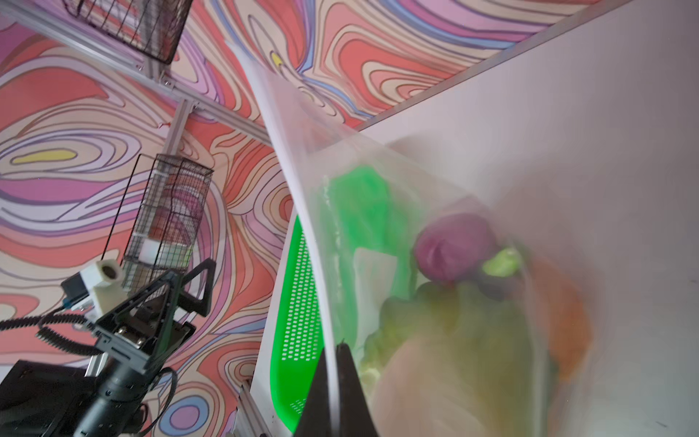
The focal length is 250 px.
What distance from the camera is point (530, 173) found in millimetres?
287

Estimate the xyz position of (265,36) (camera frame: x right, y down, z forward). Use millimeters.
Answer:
(-137, -332, 477)

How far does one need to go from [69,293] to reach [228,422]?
2.259 ft

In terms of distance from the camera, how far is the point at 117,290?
0.302 meters

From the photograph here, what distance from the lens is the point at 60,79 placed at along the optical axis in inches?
22.53

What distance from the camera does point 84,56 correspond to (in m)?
0.596

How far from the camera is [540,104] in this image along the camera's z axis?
29.9 centimetres

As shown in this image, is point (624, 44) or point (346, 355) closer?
point (346, 355)

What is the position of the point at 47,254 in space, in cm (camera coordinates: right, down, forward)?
(-64.9, 7.6, 55.1)

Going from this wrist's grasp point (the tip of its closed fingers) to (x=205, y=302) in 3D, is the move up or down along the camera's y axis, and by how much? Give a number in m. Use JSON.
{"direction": "down", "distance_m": 0.067}

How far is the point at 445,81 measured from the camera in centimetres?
44.6

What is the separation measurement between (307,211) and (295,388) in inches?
17.95

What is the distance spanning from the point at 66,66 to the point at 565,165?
38.59 inches

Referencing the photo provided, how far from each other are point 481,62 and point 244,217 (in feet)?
2.304

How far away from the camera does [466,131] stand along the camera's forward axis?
37.2cm

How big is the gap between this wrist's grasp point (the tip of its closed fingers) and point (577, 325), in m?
0.261

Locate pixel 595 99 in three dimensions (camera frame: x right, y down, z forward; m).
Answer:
(0.274, -0.117, 0.258)

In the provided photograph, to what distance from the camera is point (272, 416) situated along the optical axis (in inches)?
23.18

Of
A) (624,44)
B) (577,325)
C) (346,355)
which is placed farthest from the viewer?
(624,44)

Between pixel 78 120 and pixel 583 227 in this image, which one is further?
pixel 78 120

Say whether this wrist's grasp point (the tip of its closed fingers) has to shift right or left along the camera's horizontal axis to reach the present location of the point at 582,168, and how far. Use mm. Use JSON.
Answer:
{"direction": "right", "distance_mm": 254}

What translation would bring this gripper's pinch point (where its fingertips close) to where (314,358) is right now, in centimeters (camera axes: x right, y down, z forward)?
(-4.0, 20.4, 37.9)

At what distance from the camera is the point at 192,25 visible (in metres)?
0.498

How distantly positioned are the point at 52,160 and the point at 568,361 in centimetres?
95.7

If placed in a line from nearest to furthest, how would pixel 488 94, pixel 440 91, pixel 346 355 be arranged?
pixel 346 355
pixel 488 94
pixel 440 91

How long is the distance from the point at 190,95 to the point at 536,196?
0.820 metres

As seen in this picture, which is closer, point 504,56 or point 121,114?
point 504,56
